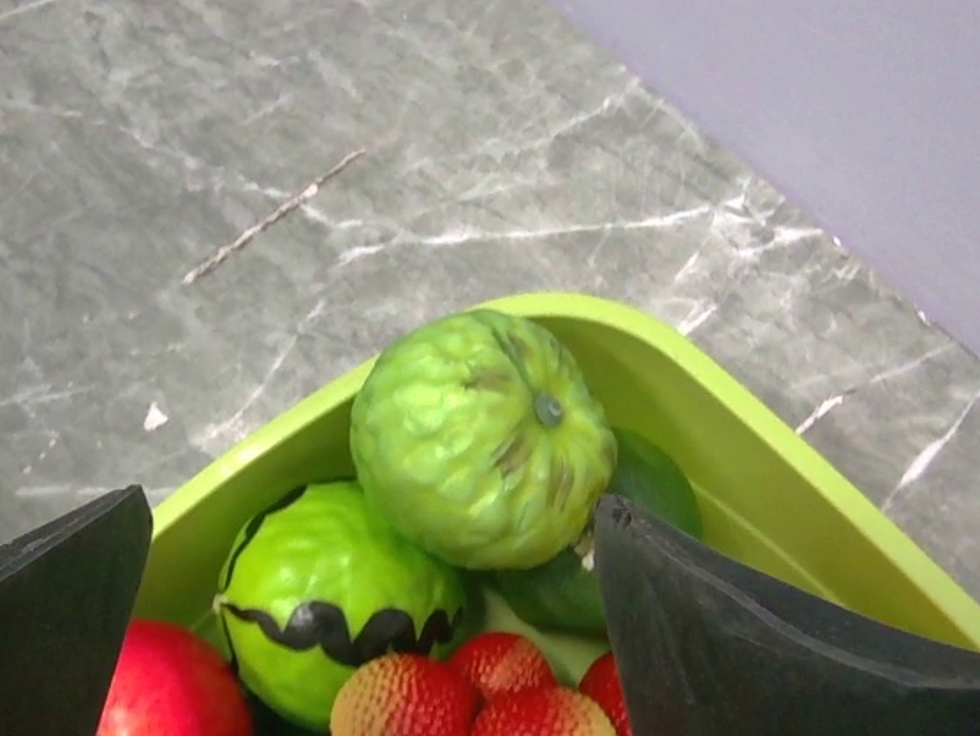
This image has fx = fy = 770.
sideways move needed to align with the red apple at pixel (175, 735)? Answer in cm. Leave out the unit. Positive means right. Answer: -5.2
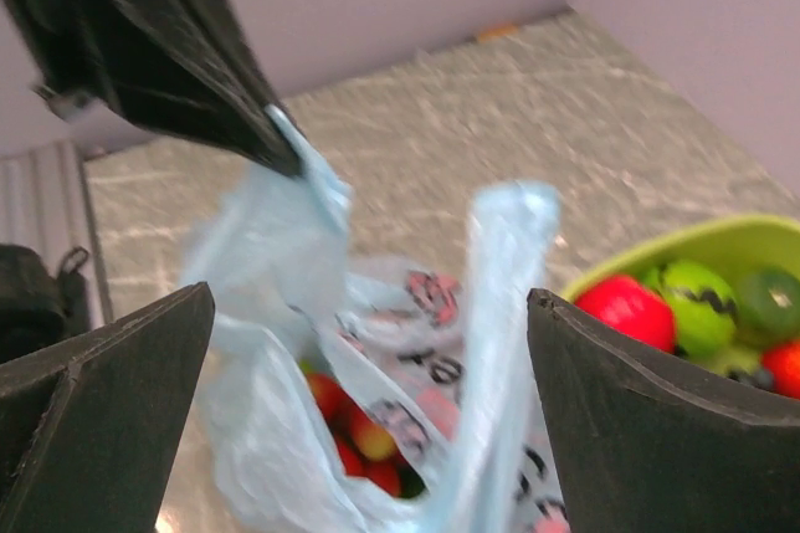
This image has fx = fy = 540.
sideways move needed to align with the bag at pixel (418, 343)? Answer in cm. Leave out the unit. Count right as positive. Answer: 2.6
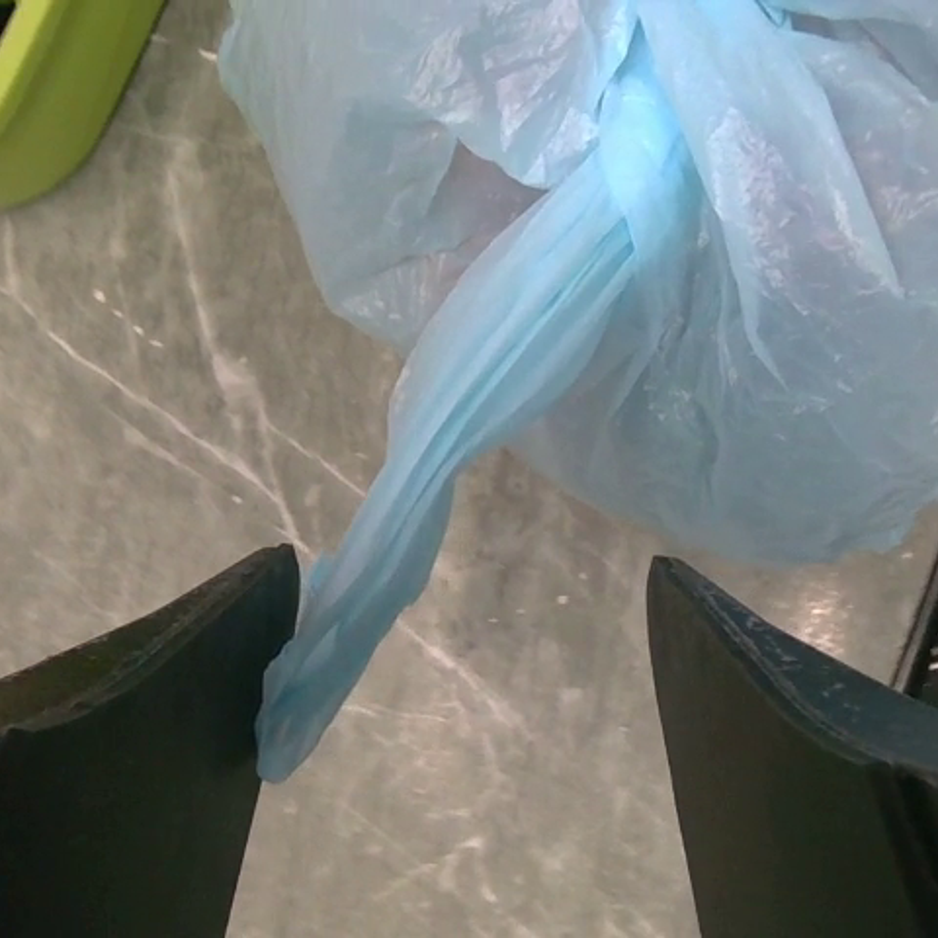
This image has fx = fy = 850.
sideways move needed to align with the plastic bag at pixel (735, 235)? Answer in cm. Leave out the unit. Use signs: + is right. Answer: 4.4
